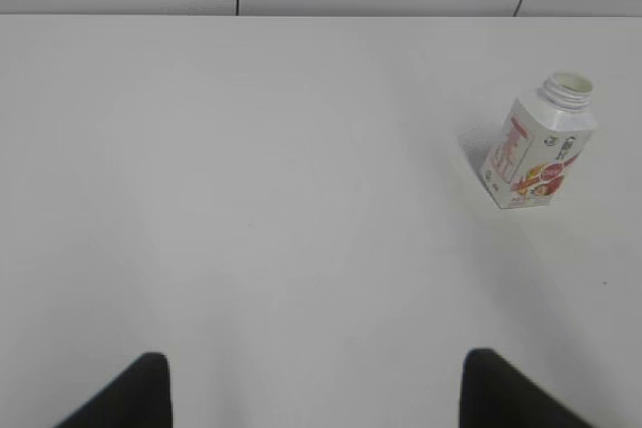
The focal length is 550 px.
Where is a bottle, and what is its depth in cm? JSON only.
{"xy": [550, 124], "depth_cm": 41.9}
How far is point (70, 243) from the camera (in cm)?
40.9
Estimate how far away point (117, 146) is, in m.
0.485
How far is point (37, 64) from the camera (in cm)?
55.7
